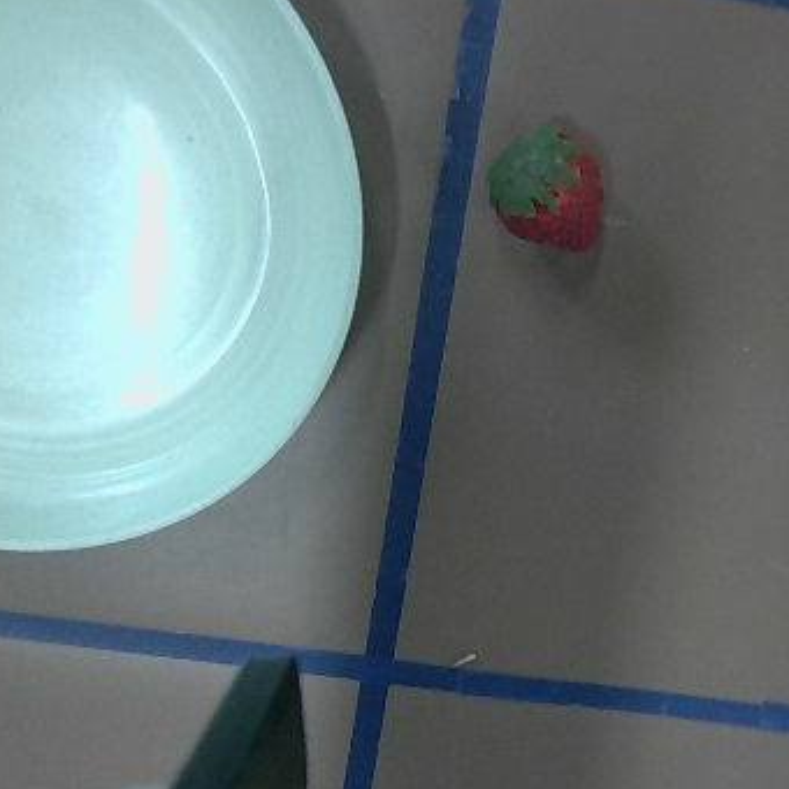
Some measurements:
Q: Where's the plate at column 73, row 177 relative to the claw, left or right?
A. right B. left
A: B
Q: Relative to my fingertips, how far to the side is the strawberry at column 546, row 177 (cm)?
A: left 1.5 cm
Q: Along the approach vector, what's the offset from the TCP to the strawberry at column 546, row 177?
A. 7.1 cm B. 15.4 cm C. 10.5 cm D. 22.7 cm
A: B
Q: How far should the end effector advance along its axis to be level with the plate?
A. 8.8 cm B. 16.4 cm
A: B
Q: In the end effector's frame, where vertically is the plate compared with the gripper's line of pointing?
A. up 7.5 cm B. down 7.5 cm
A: A
